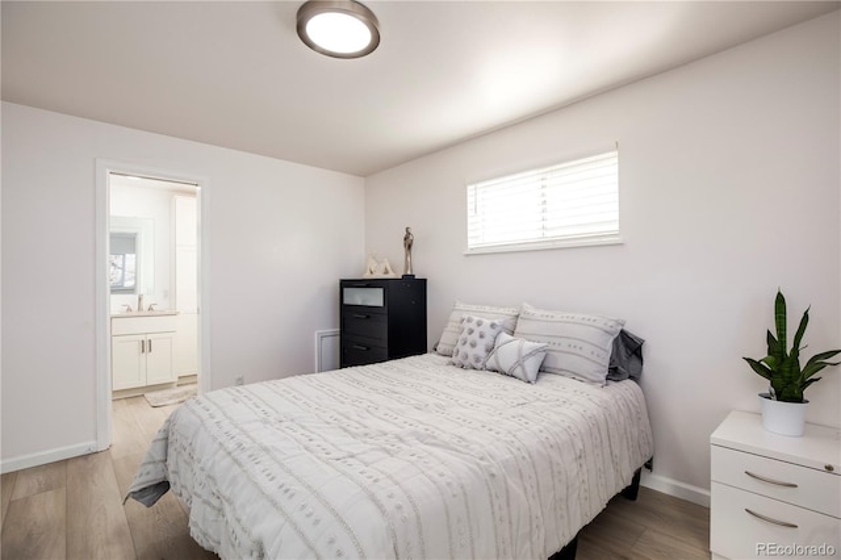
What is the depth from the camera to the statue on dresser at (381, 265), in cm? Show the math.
Opposite edges: (363, 274), (396, 274)
Real size across the view ≈ 35.1 cm
Size in the image = 396 − 363 = 33 px
Focal length ≈ 380 px
Depth = focal length × real size ÷ size in the image = 380 × 35.1 ÷ 33 = 404.2 cm
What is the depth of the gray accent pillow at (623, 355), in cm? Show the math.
Opposite edges: (625, 329), (617, 381)
Real size across the view ≈ 32.0 cm
Size in the image = √((625 − 617)² + (381 − 329)²) = 53 px
Depth = focal length × real size ÷ size in the image = 380 × 32.0 ÷ 53 = 229.4 cm
